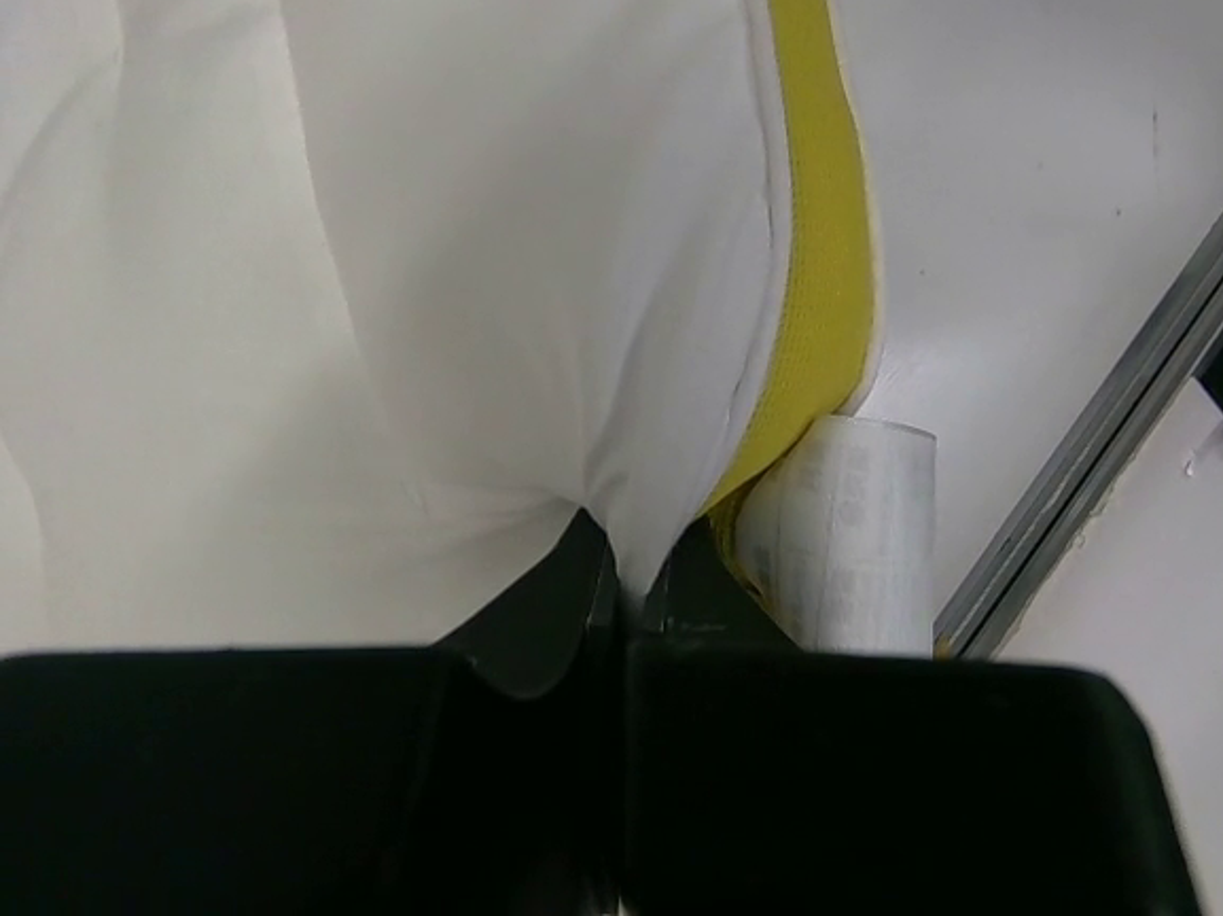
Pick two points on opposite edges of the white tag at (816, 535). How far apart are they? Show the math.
Actual size ≈ 3.2 cm
Endpoints: (736, 534), (933, 537)
Size in pixels = sqrt((933 - 736)^2 + (537 - 534)^2) = 197 px
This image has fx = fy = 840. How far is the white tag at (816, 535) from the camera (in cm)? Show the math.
Distance = focal length * actual size / size in pixels = 840 * 3.2 / 197 = 13.6 cm
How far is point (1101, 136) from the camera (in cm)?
48.4
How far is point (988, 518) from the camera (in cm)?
47.2
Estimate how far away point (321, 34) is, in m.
0.323
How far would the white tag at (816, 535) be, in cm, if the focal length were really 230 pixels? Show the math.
Distance = focal length * actual size / size in pixels = 230 * 3.2 / 197 = 3.7 cm
